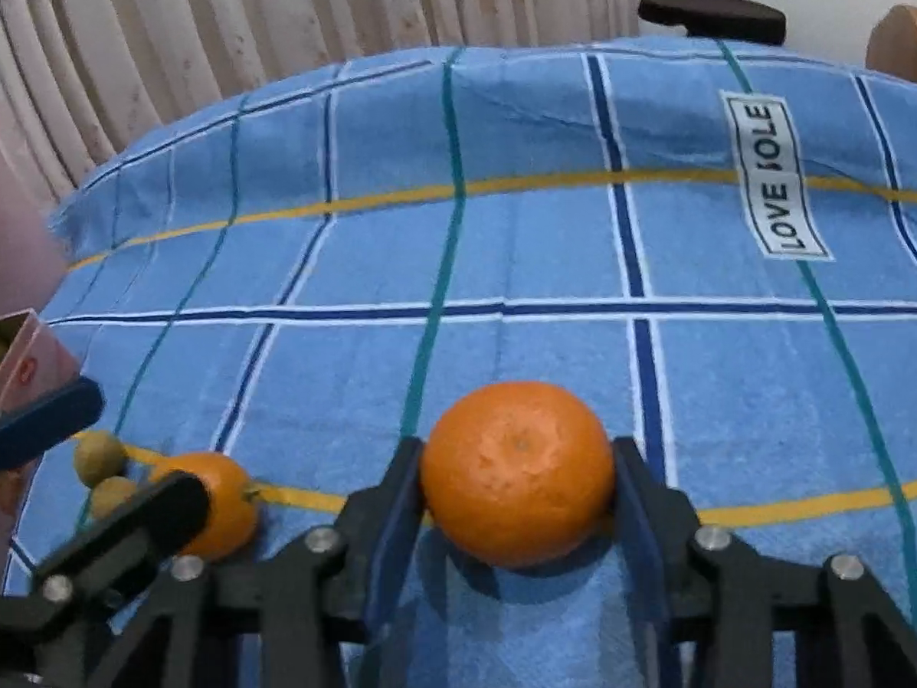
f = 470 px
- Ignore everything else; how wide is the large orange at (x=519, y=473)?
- 4.5 centimeters
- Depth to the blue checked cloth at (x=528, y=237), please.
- 19.9 centimeters
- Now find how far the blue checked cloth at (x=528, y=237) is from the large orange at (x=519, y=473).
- 12.4 centimeters
